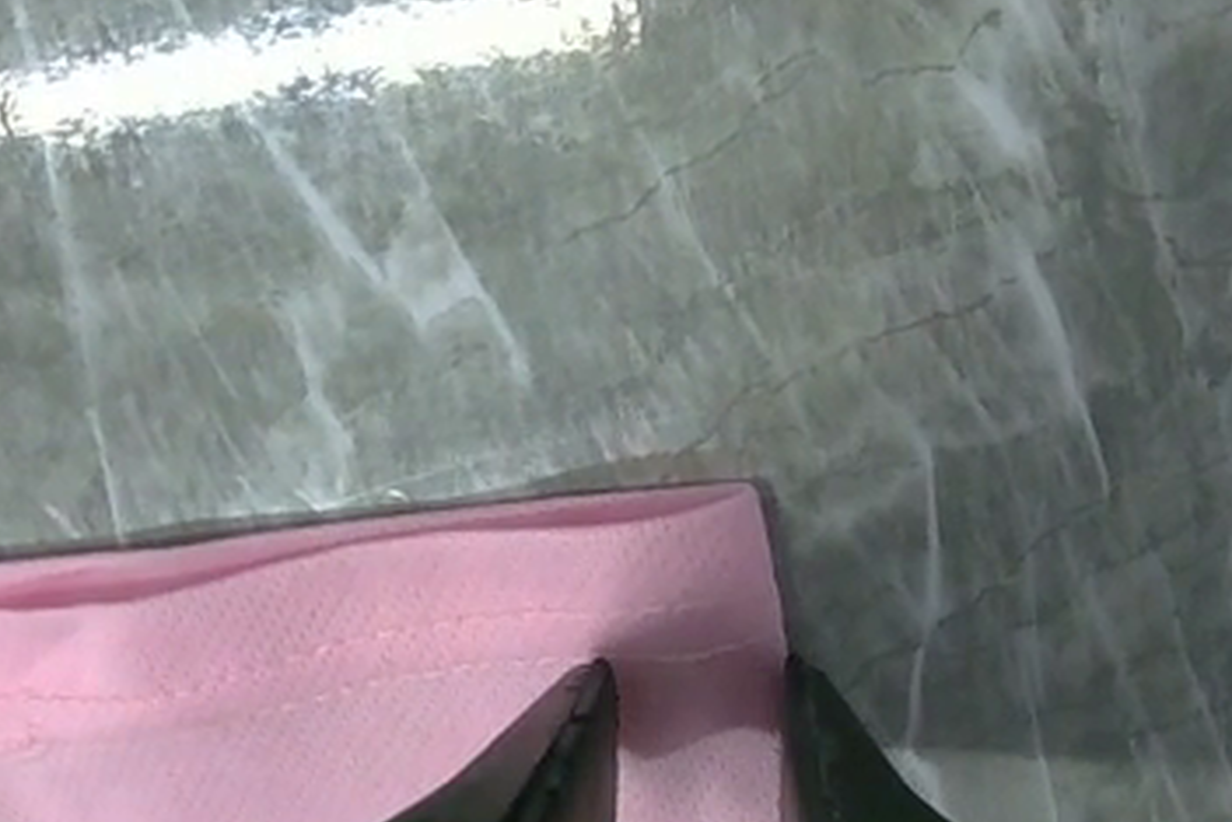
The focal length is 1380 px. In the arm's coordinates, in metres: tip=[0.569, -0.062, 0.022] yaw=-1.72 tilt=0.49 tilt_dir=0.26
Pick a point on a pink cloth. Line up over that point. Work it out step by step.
Pink cloth: at (64, 757)
Going straight down, the gripper lands at: (697, 683)
Gap right in the picture ≈ -0.084 m
Gap up in the picture ≈ -0.021 m
Picture right, in the arm's axes = (cos(yaw), sin(yaw)) = (cos(-1.72), sin(-1.72)) = (-0.149, -0.989)
Picture up, in the arm's axes = (-sin(yaw), cos(yaw)) = (0.989, -0.149)
Move = gap right × picture right + gap up × picture up = -0.084 × (-0.149, -0.989) + (-0.021) × (0.989, -0.149) = (-0.008, 0.086) m
Goal = tip + move = (0.569, -0.062) + (-0.008, 0.086) = (0.561, 0.024) m
Distance to move = √((-0.008)² + 0.086²) = 0.086 m
Lined up already (within 0.02 m)? 0.086 ≥ 0.02, so no
